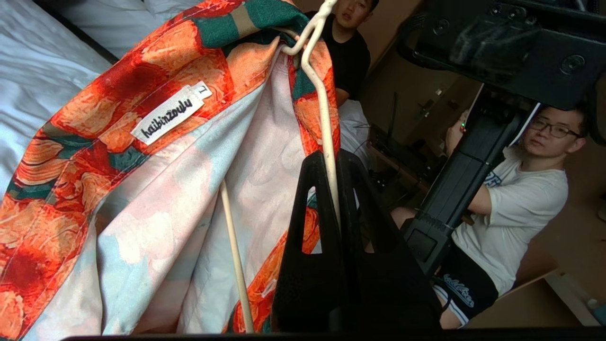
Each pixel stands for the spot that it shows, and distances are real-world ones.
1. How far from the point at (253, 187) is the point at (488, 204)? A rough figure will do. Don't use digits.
One hundred twelve centimetres.
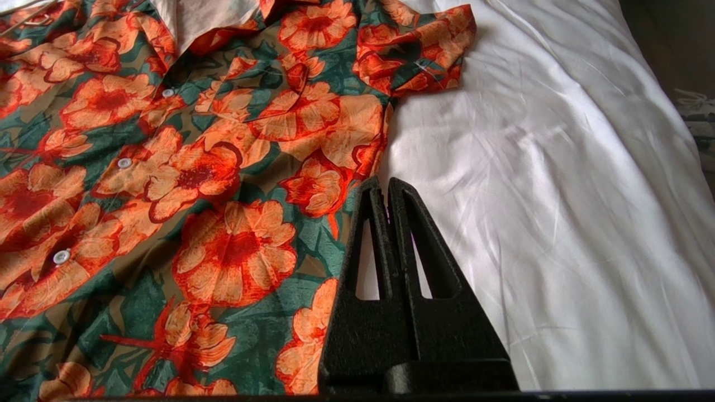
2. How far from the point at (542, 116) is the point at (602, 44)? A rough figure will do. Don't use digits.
Sixteen centimetres.
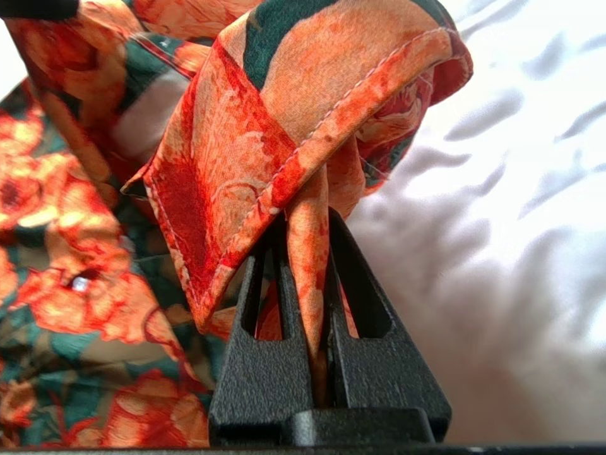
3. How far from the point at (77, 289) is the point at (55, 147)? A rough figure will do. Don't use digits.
Sixteen centimetres.
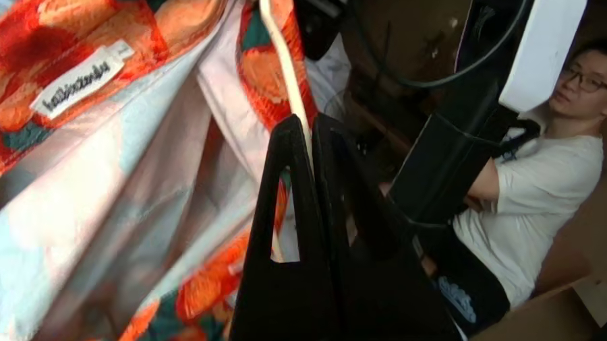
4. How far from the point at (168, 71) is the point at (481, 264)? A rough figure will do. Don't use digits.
One hundred forty-three centimetres.
